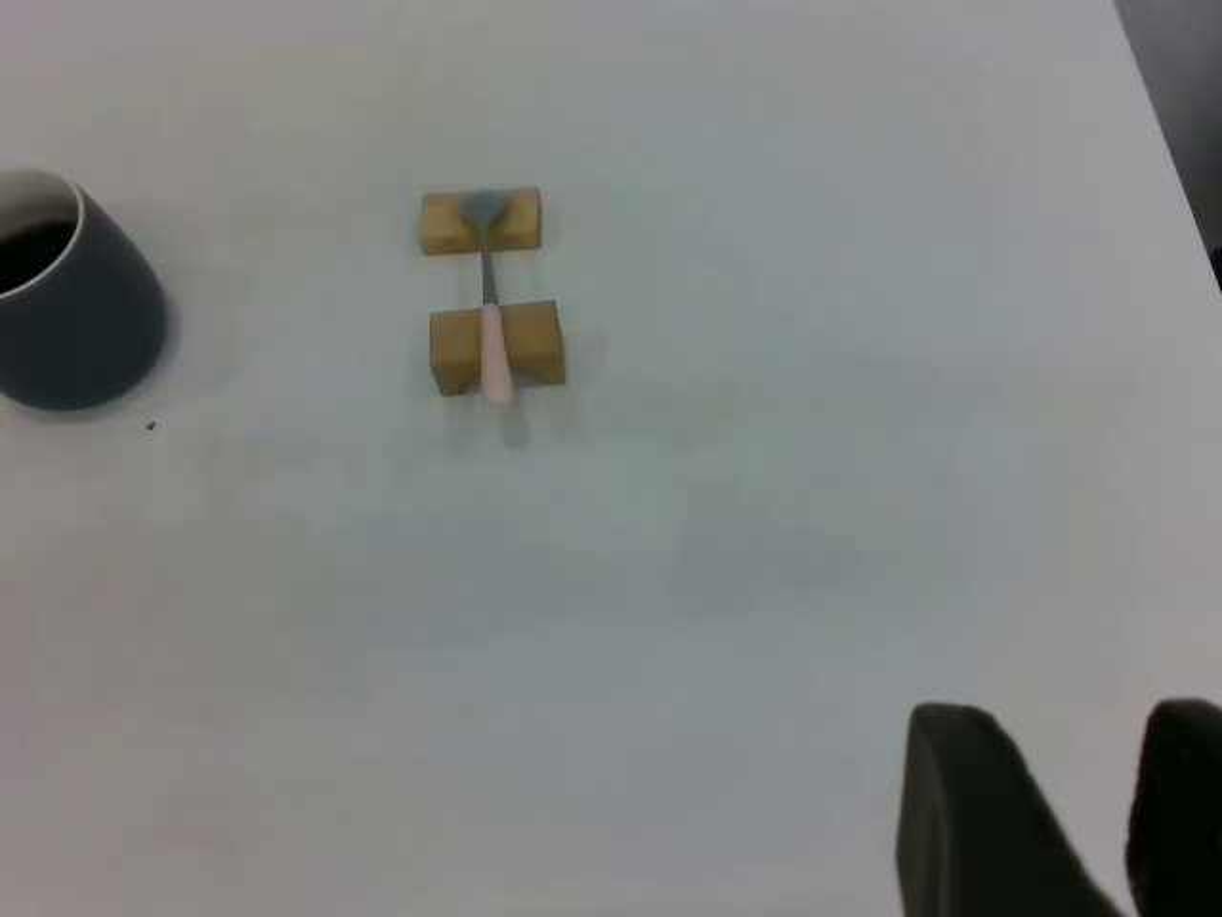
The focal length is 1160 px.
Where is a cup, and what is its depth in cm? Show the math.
Pixel: (71, 316)
Edge pixels: (84, 191), (84, 407)
Size in the image = 407 - 191 = 216 px
Physical size ~ 10.5 cm
Distance = focal length * physical size / size in the image = 1160 * 10.5 / 216 = 56.4 cm
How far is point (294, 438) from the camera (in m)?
0.566
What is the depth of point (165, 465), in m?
0.561
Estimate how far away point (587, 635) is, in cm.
50.8
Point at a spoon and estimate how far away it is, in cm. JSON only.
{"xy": [489, 327], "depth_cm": 55.2}
